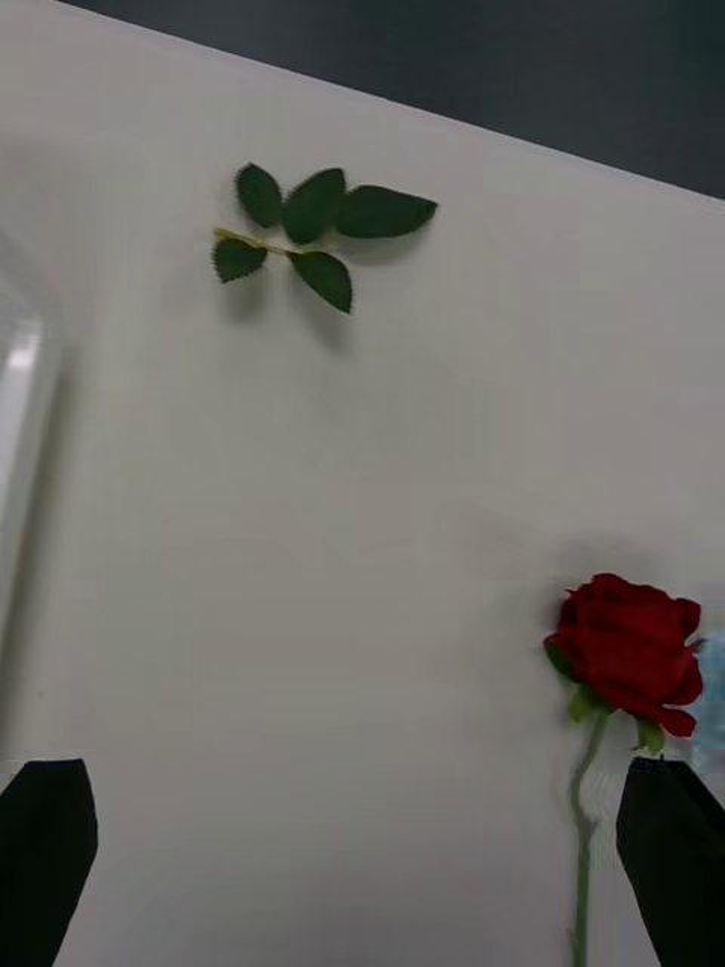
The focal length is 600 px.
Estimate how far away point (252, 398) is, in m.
0.331
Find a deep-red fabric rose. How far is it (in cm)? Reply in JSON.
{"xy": [635, 650], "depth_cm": 30.4}
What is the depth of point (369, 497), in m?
0.339
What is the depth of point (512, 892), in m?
0.325
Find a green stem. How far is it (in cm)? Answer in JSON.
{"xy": [585, 827], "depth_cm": 34.0}
